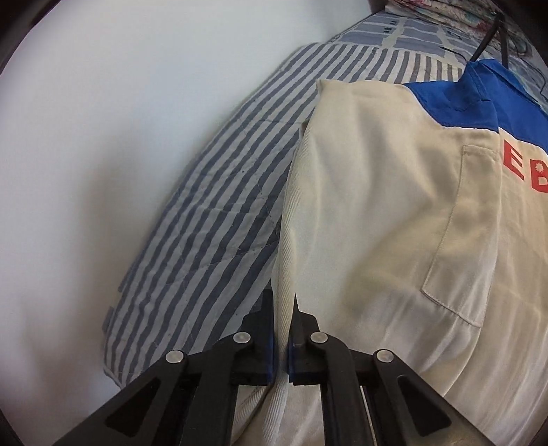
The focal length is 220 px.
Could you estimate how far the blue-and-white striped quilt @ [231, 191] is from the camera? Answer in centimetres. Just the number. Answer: 23.1
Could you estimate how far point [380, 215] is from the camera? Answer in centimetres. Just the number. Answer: 15.3
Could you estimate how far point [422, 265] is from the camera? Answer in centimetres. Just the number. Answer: 13.0
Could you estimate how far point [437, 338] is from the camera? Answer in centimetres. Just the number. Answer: 10.7
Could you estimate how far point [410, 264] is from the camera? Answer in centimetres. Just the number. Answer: 13.3
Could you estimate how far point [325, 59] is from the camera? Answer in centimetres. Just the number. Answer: 30.8
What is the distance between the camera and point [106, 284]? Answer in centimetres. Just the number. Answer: 24.1
